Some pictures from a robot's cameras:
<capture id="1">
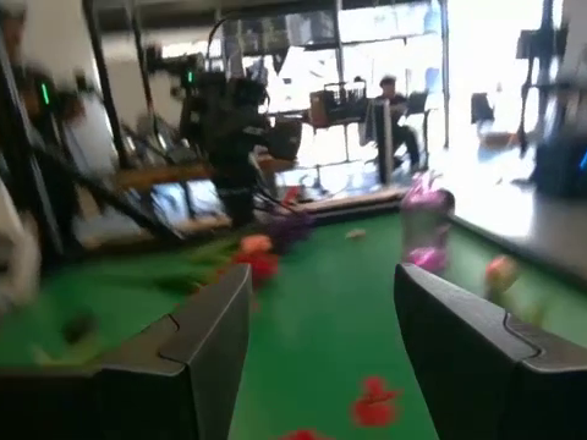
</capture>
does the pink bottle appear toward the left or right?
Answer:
right
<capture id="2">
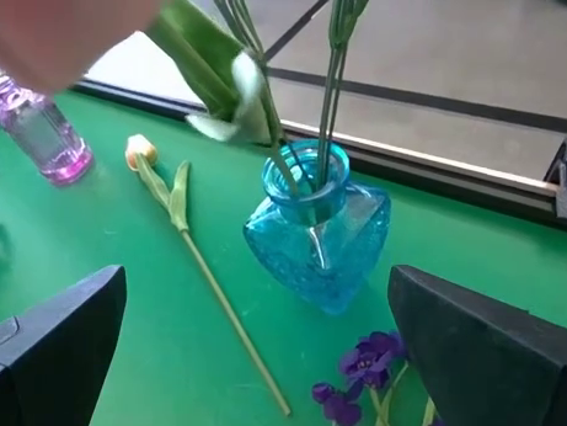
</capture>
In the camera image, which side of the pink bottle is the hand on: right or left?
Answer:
right
